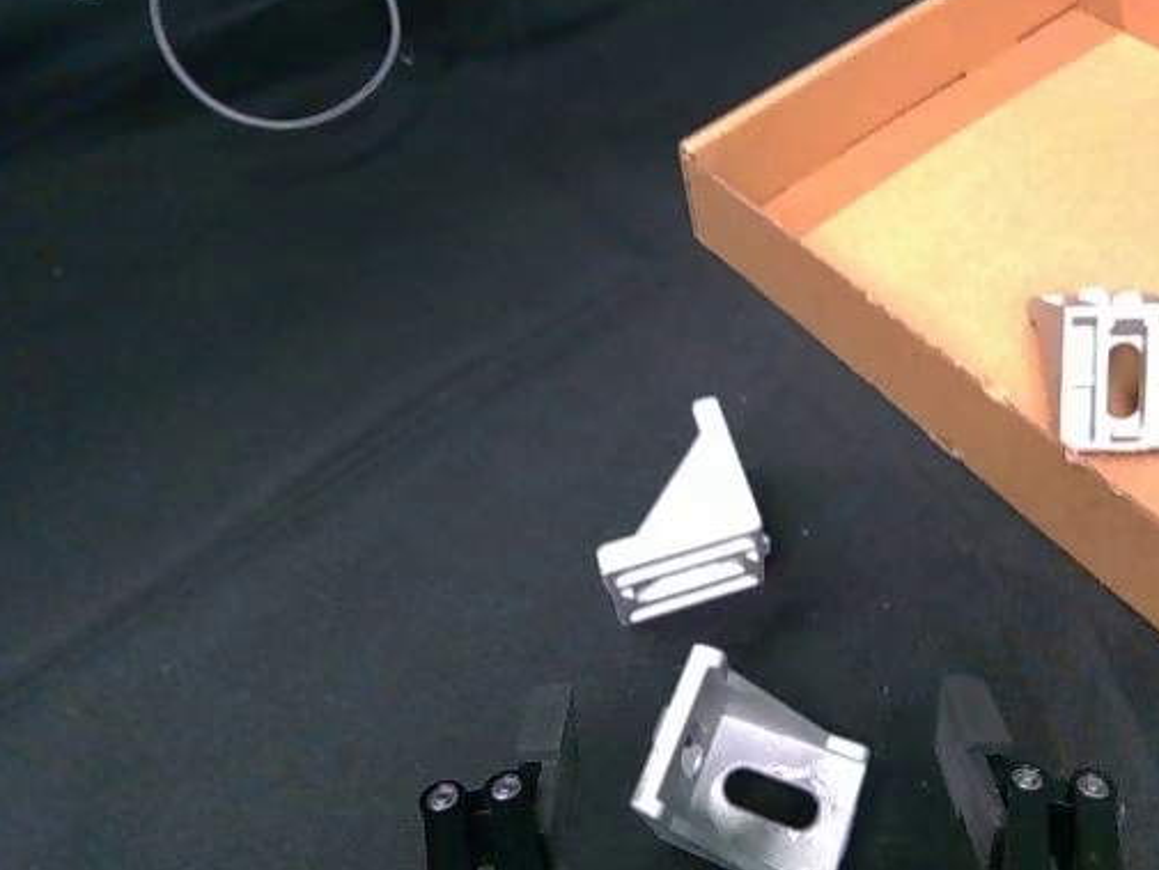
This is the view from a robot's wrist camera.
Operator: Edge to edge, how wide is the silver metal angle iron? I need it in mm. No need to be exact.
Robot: About 37 mm.
